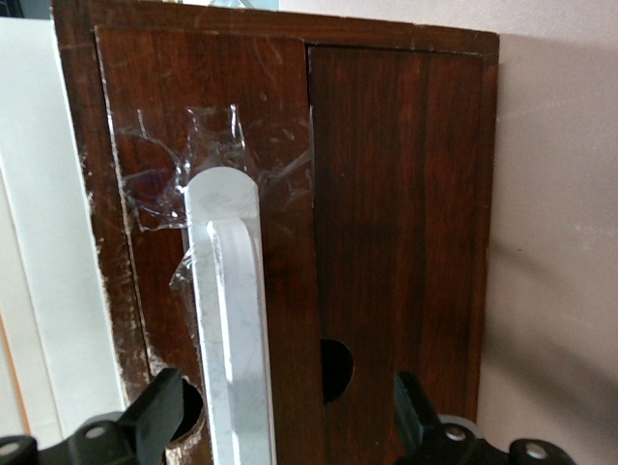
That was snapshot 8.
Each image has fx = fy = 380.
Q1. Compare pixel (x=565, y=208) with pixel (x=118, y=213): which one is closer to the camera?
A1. pixel (x=118, y=213)

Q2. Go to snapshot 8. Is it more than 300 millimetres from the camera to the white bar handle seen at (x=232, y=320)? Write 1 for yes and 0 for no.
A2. 0

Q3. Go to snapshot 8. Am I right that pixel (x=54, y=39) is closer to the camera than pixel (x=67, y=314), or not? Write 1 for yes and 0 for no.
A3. 1

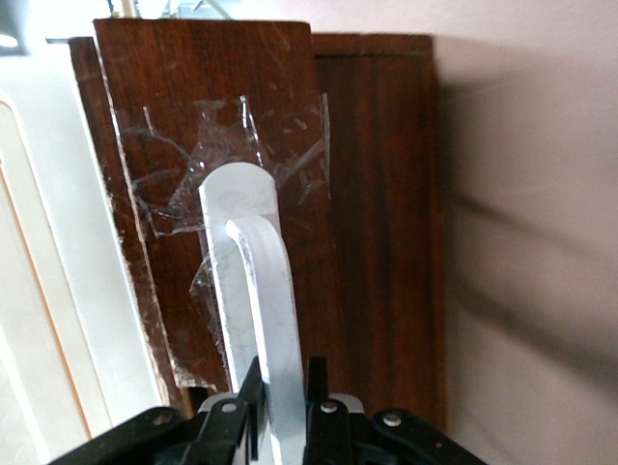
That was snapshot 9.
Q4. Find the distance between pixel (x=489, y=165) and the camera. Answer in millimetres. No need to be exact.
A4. 228

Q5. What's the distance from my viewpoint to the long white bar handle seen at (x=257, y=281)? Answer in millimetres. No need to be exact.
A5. 126

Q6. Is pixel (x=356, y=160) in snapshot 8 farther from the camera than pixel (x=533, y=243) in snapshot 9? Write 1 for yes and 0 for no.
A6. 0

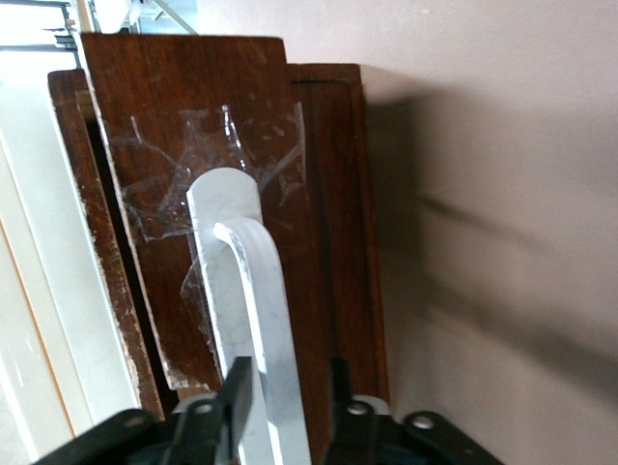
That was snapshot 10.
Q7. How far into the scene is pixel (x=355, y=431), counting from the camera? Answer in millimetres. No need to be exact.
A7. 103

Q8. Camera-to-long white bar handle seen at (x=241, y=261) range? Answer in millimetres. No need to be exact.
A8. 139

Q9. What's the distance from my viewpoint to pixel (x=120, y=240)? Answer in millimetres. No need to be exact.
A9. 231

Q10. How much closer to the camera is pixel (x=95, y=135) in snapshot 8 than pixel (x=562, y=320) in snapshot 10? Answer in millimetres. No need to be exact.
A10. 57

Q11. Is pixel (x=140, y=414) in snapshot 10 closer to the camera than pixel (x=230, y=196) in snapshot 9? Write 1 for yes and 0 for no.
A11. 1

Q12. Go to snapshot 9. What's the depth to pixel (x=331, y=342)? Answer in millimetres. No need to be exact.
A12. 182

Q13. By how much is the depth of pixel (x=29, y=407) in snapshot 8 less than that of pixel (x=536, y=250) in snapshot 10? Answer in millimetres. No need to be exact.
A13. 34

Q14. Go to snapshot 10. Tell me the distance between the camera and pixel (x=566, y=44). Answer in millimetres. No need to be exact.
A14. 167

